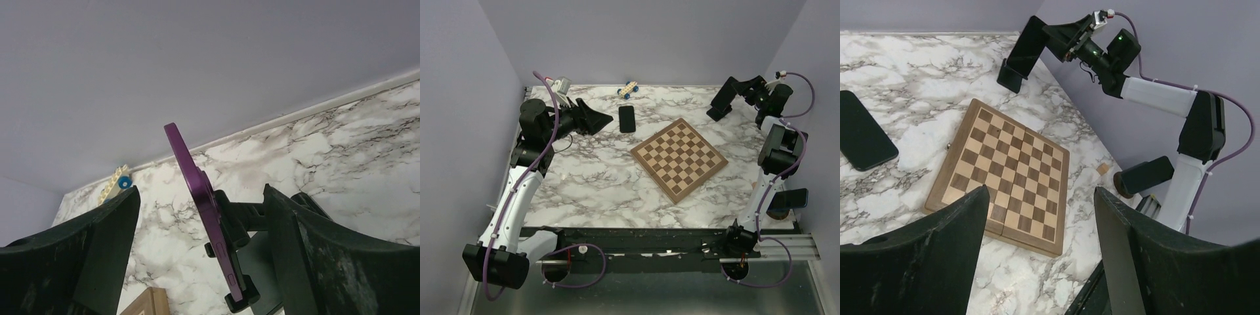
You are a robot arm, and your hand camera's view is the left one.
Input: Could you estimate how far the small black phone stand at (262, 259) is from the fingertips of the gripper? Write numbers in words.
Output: fourteen centimetres
